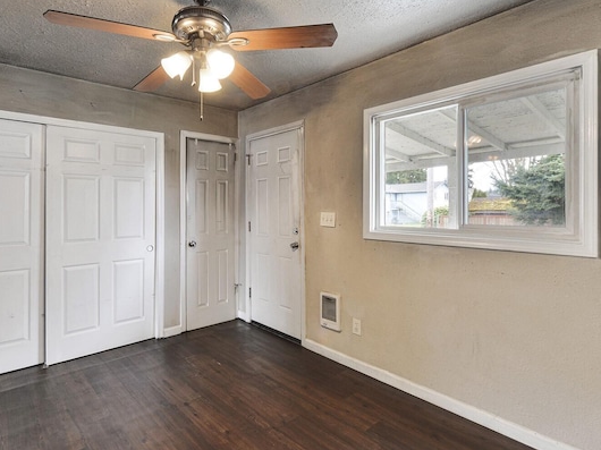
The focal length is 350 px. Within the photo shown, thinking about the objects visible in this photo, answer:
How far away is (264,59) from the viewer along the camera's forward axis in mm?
2573

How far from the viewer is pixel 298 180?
332 centimetres

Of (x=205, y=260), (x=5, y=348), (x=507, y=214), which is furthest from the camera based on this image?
(x=205, y=260)

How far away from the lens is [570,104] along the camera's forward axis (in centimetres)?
188

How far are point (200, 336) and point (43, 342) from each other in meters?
1.30

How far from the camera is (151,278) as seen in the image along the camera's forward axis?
336 centimetres

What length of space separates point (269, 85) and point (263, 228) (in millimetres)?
1417

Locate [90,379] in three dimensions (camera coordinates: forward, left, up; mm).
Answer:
(2606, 1576, -1150)

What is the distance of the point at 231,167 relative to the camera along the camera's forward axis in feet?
12.8

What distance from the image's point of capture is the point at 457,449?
6.43 feet

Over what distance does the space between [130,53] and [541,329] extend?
3083 mm

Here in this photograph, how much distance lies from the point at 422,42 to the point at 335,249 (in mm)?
1640

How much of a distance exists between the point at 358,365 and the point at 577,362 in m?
1.40

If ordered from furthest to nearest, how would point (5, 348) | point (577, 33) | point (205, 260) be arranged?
point (205, 260) > point (5, 348) > point (577, 33)

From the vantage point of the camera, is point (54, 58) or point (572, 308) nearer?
point (572, 308)

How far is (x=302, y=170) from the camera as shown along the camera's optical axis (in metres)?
3.25

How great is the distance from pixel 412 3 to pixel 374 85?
2.51 feet

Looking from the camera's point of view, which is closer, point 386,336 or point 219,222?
point 386,336

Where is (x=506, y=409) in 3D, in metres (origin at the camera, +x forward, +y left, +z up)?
(2.09, -1.16, -1.04)

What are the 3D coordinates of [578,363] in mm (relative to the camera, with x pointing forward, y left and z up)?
(1856, -1381, -686)

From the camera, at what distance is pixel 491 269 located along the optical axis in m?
2.14

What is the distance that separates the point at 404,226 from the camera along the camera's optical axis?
8.66 ft
